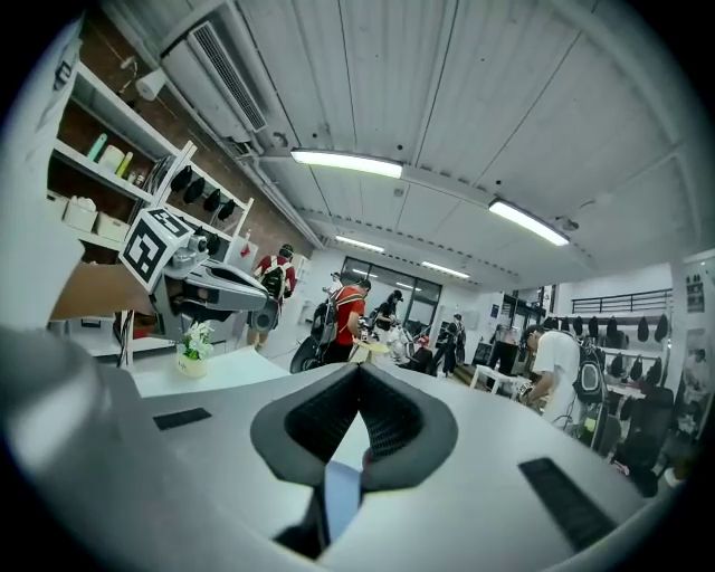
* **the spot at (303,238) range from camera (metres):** 4.9
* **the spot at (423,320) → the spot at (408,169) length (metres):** 3.8
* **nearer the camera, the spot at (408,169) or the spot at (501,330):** spot at (408,169)
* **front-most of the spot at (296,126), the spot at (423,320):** spot at (296,126)
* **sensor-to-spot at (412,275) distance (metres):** 4.6
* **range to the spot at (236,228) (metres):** 1.8
